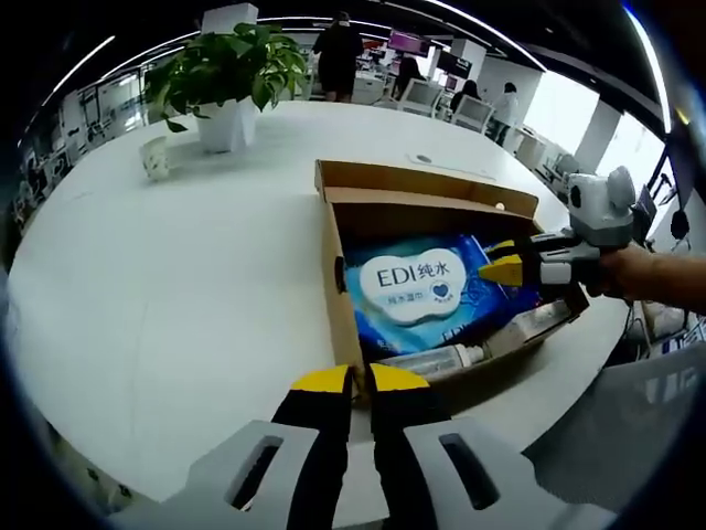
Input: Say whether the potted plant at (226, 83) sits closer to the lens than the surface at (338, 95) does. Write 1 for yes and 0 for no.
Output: 1
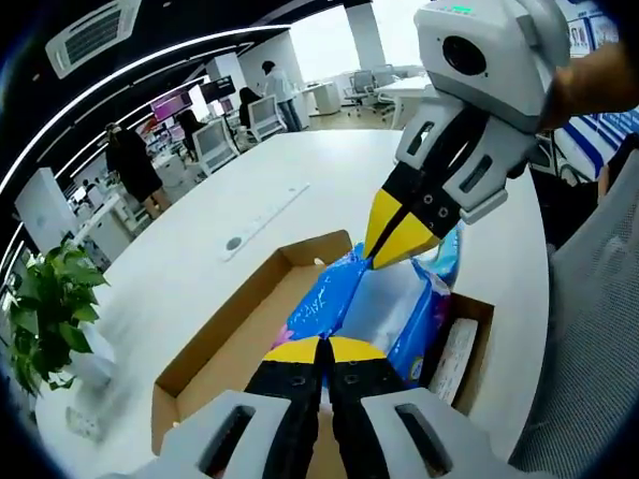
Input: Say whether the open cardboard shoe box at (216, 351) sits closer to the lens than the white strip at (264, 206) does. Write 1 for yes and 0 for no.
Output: 1
